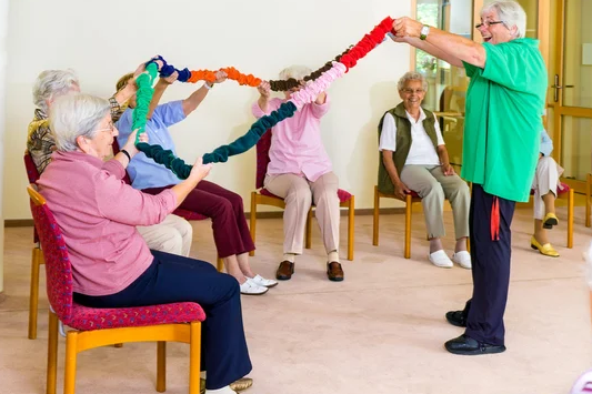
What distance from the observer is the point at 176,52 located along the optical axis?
690 centimetres

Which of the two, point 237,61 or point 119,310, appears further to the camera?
point 237,61

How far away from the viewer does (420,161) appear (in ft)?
20.5

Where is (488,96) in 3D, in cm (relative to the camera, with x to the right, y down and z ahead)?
(86, -45, 398)

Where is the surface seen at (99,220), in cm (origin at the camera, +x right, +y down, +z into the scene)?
(-66, 8, 298)

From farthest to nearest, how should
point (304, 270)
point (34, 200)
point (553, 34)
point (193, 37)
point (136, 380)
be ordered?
point (553, 34) > point (193, 37) > point (304, 270) > point (136, 380) > point (34, 200)

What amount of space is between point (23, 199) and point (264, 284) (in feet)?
8.36

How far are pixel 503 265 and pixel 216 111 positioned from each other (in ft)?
11.6

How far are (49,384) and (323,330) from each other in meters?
1.48

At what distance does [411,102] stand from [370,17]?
1363mm

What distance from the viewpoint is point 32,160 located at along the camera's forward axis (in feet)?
13.9

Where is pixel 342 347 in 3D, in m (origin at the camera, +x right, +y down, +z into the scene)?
(0.22, 0.70, 4.13)

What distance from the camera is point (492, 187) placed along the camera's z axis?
399cm

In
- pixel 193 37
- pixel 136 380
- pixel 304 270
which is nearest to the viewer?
pixel 136 380

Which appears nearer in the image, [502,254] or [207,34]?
[502,254]

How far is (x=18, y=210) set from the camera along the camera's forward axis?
679cm

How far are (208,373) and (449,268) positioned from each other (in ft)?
9.33

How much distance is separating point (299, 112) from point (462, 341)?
2.25 meters

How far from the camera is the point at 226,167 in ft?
23.5

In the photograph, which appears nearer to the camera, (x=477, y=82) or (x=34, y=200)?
(x=34, y=200)

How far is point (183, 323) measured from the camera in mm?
3047

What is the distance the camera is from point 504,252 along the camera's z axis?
4068mm

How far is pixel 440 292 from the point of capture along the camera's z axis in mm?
5166
